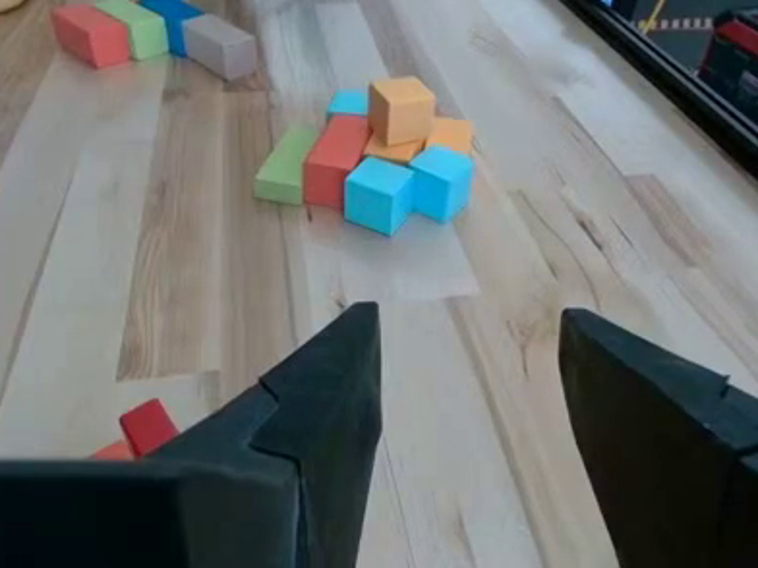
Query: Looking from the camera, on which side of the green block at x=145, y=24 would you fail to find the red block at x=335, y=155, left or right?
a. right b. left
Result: b.
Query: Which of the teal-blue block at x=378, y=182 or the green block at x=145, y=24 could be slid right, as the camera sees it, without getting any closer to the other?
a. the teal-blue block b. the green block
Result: a.
